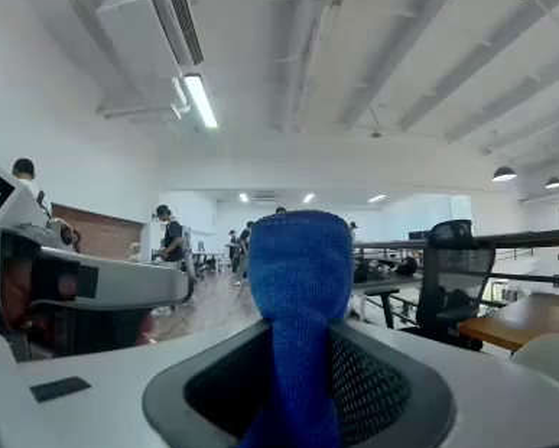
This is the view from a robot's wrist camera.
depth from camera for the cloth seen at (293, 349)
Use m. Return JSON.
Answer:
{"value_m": 0.10}
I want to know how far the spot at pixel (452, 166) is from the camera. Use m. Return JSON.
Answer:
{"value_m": 4.37}
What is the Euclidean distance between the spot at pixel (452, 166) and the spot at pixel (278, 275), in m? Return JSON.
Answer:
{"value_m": 6.19}
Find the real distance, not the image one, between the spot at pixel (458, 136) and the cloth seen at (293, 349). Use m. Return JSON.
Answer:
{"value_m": 5.96}
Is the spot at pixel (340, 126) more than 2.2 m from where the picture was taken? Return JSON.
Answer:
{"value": true}
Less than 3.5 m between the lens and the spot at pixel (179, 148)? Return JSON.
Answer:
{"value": false}
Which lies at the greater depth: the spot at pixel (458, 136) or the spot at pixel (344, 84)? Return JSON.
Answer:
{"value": "spot at pixel (458, 136)"}
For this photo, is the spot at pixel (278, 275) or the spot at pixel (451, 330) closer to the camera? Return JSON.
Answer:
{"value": "spot at pixel (278, 275)"}
